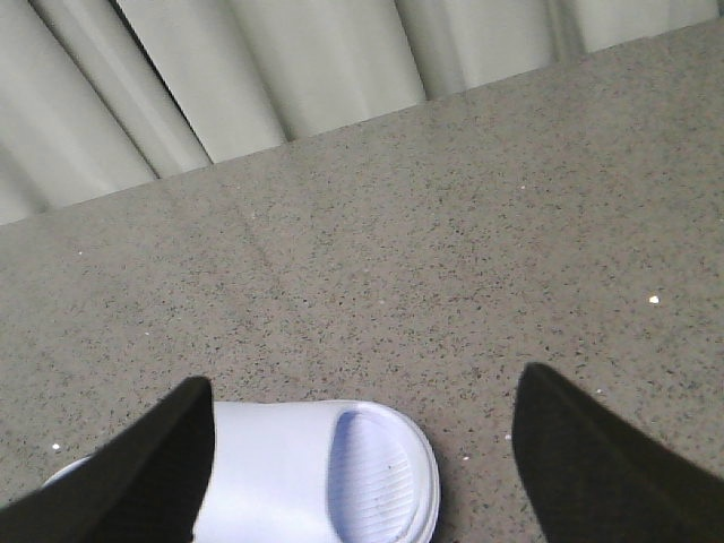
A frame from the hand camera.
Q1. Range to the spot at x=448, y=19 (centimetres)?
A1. The spot at x=448, y=19 is at a depth of 56.0 centimetres.

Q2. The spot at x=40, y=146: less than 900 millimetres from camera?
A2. yep

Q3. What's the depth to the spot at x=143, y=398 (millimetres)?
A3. The distance from the camera to the spot at x=143, y=398 is 399 millimetres.

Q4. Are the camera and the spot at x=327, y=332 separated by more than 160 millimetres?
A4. yep

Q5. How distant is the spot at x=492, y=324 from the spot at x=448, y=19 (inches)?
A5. The segment joining the spot at x=448, y=19 and the spot at x=492, y=324 has a length of 13.9 inches.

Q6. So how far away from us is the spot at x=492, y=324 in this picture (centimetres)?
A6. The camera is separated from the spot at x=492, y=324 by 34.7 centimetres.

